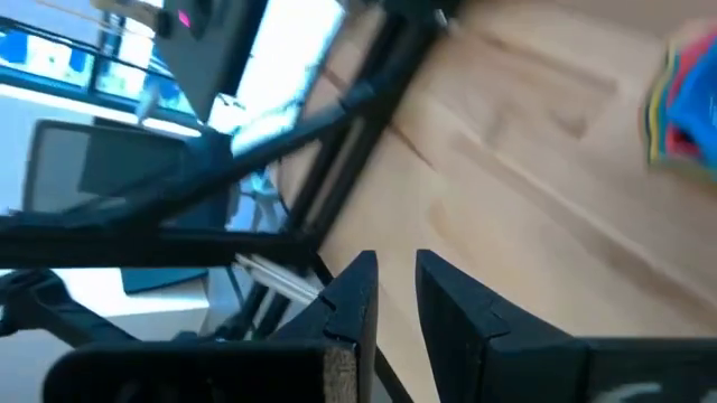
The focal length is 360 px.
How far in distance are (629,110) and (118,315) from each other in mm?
3136

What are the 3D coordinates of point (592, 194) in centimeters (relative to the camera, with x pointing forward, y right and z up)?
(25.4, 16.0, 0.6)

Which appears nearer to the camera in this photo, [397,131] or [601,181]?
[601,181]

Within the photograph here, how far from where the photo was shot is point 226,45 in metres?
0.640

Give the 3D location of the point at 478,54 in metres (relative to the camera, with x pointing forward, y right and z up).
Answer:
(0.333, 0.105, 0.137)

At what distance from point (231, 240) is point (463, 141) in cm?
26.3

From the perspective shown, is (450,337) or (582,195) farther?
(582,195)

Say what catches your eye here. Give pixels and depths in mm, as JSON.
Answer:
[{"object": "measuring cups", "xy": [682, 106], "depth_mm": 168}]

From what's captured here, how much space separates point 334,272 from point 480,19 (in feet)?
1.038

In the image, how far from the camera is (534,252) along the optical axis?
0.914 ft

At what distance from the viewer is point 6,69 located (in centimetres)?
249.7

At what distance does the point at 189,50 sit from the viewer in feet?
2.529

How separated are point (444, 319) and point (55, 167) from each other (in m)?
2.071

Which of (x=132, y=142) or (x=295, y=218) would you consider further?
(x=132, y=142)

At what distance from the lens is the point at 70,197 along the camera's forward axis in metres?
1.645

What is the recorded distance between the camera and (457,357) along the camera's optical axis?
0.234ft

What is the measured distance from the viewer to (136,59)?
2639 millimetres

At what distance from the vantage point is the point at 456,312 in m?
0.071
